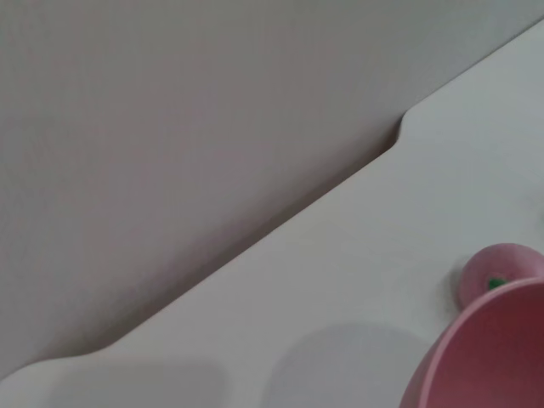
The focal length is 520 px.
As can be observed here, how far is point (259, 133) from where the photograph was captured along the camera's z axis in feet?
1.190

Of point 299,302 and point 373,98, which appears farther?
point 373,98

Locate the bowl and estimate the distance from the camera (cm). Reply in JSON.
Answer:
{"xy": [497, 268], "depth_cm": 35.7}

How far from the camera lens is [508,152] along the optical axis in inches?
19.19

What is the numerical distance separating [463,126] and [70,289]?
1.270 ft

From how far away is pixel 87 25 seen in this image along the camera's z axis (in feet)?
0.722

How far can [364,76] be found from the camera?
1.375ft

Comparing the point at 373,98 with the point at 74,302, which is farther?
the point at 373,98

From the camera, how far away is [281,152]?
1.313 ft

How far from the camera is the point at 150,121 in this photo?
28.1 centimetres

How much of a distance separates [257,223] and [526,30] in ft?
1.423

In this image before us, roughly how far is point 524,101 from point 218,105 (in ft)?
1.223

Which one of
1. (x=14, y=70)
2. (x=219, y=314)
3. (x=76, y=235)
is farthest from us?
(x=219, y=314)

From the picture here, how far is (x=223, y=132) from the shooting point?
0.332 metres

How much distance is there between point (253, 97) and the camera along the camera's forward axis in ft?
1.090

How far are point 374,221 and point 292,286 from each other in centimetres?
9.5

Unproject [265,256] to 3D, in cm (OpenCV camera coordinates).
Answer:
(-0.1, 3.9, 40.2)

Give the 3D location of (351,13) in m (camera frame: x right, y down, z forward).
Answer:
(0.057, -0.130, 0.352)
